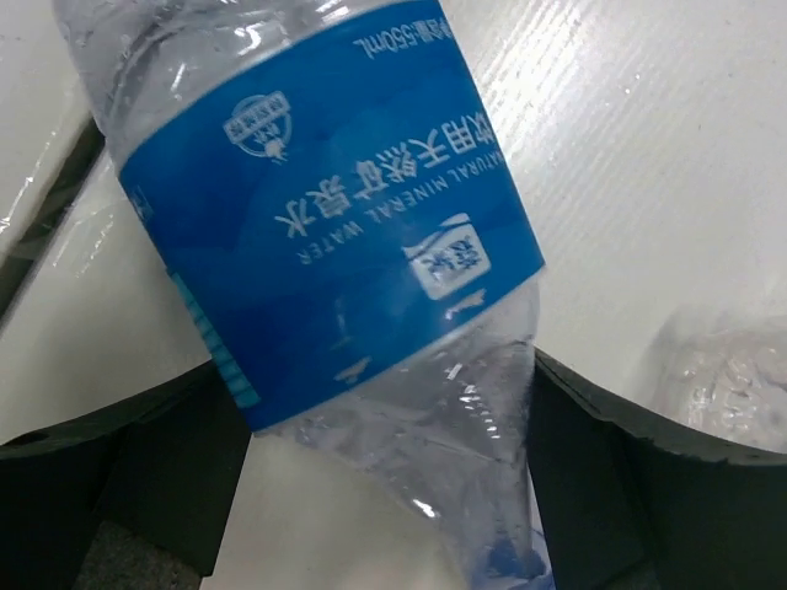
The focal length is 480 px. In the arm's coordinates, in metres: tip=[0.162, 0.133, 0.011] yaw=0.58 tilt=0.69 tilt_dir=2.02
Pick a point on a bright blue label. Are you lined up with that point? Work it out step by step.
Bright blue label: at (332, 221)
Spot straight below the gripper: (384, 349)
Error right in the image: about -0.013 m
Error up in the image: about 0.043 m
Image right, in the arm's axes = (cos(yaw), sin(yaw)) = (cos(0.58), sin(0.58)) = (0.836, 0.548)
Image up, in the arm's axes = (-sin(yaw), cos(yaw)) = (-0.548, 0.836)
Move = error right * image right + error up * image up = -0.013 * (0.836, 0.548) + 0.043 * (-0.548, 0.836) = (-0.034, 0.029) m
New position = tip + move = (0.162, 0.133) + (-0.034, 0.029) = (0.128, 0.162) m
Length of the move = sqrt((-0.034)^2 + 0.029^2) = 0.045 m
Lined up (within 0.02 m)? 0.045 >= 0.02, so no
